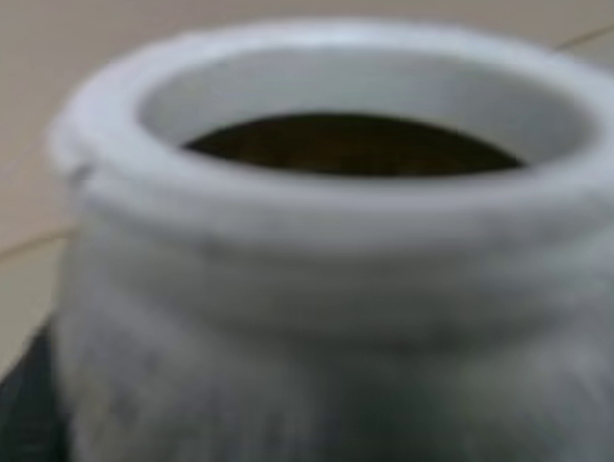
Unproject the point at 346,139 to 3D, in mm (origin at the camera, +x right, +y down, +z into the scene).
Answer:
(4, -9, 69)

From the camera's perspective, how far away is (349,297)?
2.28 inches

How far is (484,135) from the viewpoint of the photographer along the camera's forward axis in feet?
0.225

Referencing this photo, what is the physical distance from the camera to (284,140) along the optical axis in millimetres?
69

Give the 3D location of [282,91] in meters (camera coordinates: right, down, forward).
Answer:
(-0.002, -0.013, 0.068)

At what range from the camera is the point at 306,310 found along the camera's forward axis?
5.8 centimetres

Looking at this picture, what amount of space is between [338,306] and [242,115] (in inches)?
0.84

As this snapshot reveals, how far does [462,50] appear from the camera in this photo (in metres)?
0.070

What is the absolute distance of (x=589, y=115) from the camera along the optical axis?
2.59 inches

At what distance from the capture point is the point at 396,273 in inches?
2.29

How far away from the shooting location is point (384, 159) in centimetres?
6.9

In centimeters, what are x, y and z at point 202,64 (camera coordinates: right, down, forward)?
(-1.0, -1.5, 6.5)

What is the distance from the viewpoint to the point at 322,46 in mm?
70
